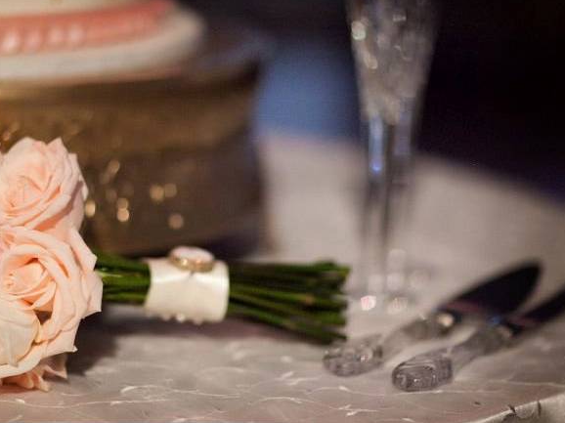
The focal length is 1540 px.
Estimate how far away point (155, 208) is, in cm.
120.3
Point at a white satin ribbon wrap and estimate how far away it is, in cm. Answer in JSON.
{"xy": [187, 292], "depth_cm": 107.9}
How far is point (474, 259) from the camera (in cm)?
136.5
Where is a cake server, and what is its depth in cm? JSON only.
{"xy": [438, 320], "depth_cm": 113.8}
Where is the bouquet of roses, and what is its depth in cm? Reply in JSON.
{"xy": [11, 267], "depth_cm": 98.1}
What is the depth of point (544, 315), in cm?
115.9
